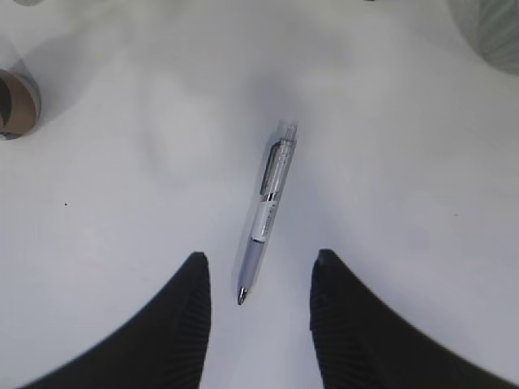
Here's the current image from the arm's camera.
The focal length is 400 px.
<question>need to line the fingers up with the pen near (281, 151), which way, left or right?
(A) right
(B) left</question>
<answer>(A)</answer>
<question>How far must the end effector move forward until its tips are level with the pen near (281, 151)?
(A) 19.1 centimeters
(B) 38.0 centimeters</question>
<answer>(A)</answer>
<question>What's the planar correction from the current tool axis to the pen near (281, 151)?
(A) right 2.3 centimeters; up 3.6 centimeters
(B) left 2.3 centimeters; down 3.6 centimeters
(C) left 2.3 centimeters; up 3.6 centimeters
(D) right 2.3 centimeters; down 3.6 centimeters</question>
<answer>(D)</answer>
